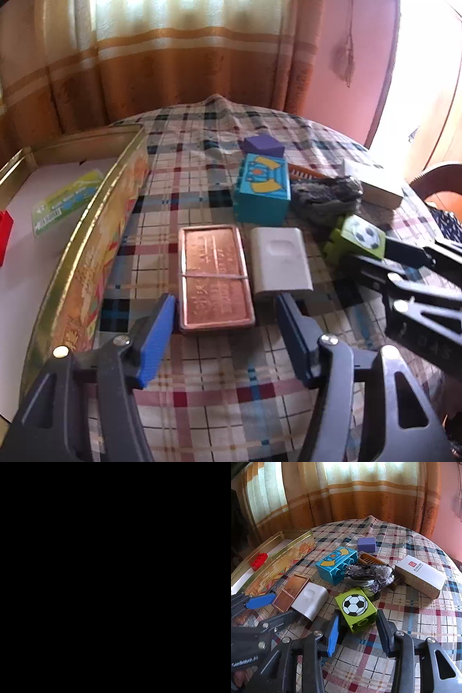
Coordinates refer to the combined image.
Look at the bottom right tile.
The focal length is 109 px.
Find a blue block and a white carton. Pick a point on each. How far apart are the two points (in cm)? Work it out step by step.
Blue block: pixel (336, 565), depth ~ 15.7 cm
White carton: pixel (420, 573), depth ~ 13.4 cm
Gap across the image ~ 11.9 cm
Depth gap = 15.7 - 13.4 = 2.3 cm
Straight-line distance = sqrt(gap across the image**2 + depth gap**2) = sqrt(11.9**2 + 2.3**2) = 12.1 cm
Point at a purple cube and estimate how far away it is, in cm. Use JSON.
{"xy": [367, 544], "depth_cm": 21.4}
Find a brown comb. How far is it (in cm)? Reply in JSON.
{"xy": [370, 559], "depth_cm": 18.3}
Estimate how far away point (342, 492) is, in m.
0.47
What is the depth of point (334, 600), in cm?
15.3
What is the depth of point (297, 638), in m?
0.12
